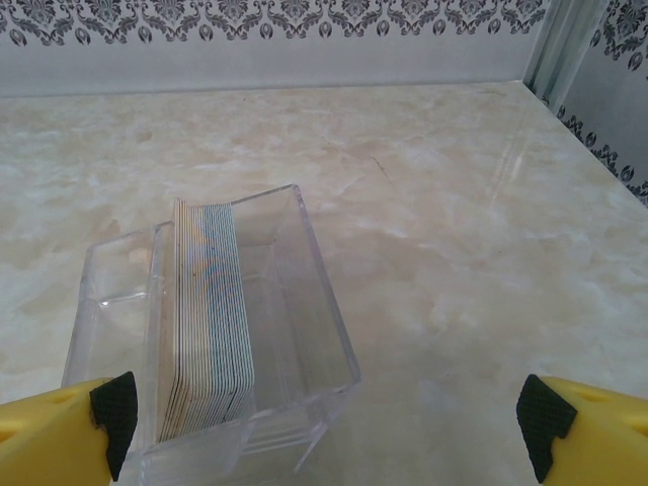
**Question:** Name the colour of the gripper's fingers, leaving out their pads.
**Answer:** The gripper's fingers are yellow.

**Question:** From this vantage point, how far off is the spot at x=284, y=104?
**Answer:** 378 millimeters

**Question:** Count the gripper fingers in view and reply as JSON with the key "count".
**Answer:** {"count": 2}

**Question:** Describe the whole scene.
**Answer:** A clear plastic holder containing a stack of thin cards stands on a glossy beige, marble-patterned surface. Behind it is a pale wall with a dark ornamental pattern, which continues on the right side. Two yellow gripper fingers with dark pads reach in from the lower corners.

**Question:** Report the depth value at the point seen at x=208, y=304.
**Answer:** 135 millimeters

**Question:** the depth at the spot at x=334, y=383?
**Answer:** 186 millimeters

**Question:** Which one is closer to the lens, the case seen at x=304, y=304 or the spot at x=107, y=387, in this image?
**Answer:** the spot at x=107, y=387

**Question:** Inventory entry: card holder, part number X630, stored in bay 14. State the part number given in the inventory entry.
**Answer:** The part number is X630.

